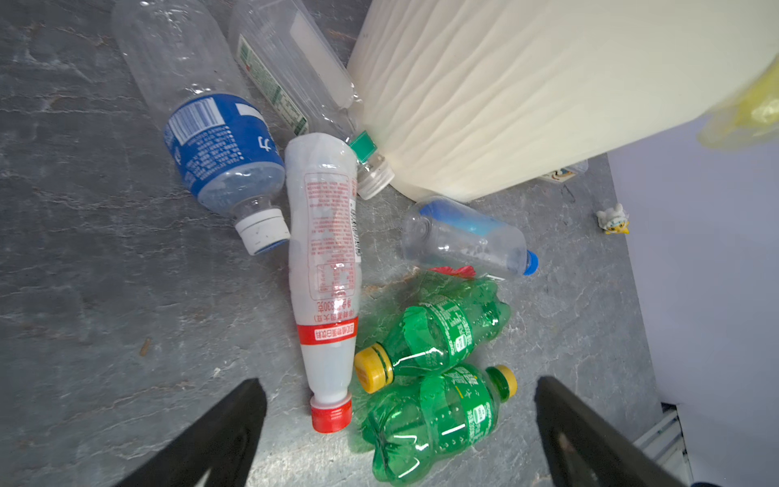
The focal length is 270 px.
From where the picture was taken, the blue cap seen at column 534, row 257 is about 34.2 cm away.
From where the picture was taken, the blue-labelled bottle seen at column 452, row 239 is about 25.5 cm away.
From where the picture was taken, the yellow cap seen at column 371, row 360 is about 21.1 cm away.
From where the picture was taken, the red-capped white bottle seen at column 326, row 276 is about 19.4 cm away.
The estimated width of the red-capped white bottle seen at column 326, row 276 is 5.2 cm.
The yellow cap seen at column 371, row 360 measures 2.8 cm across.
